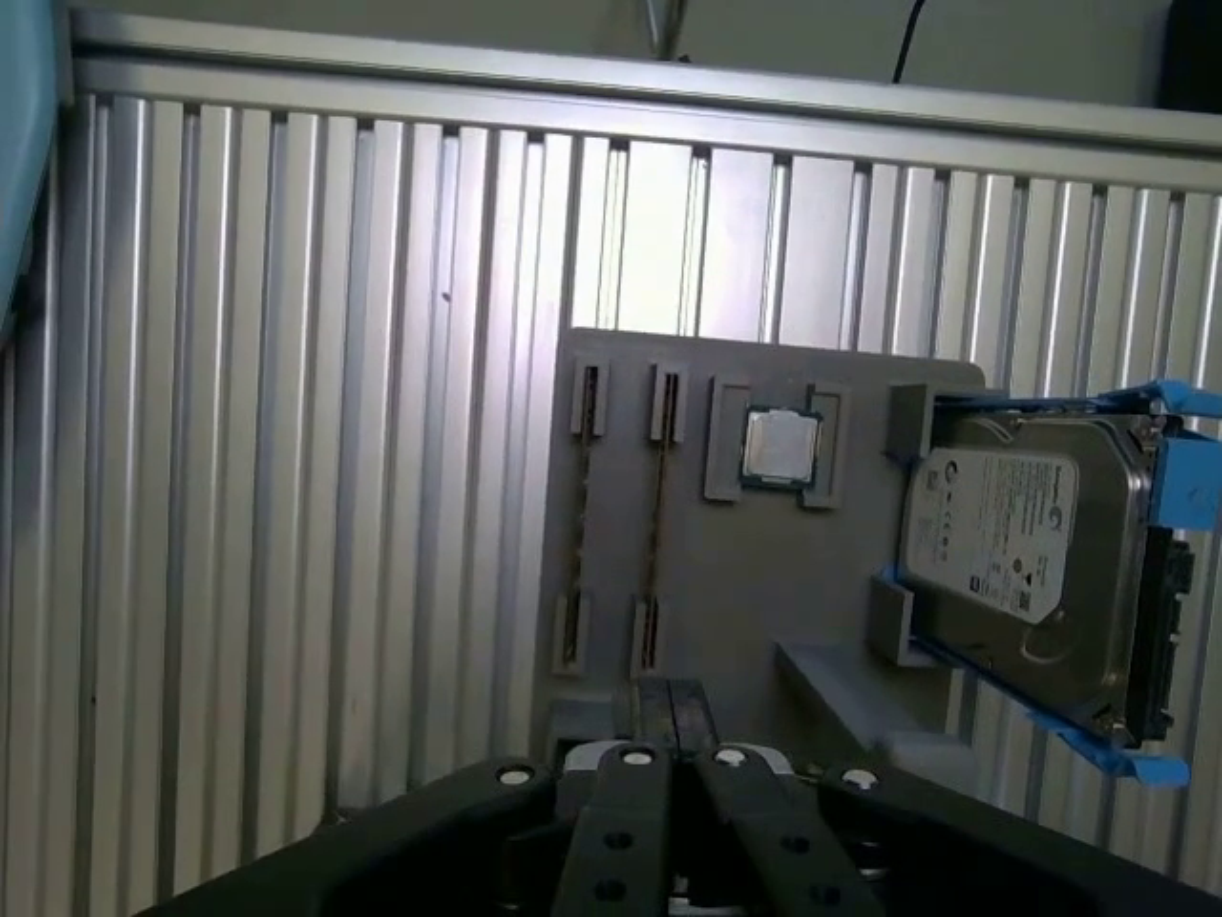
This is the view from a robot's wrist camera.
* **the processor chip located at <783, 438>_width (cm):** 3
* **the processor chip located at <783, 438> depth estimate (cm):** 35
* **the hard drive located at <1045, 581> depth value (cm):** 26
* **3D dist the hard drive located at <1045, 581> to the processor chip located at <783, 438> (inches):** 5
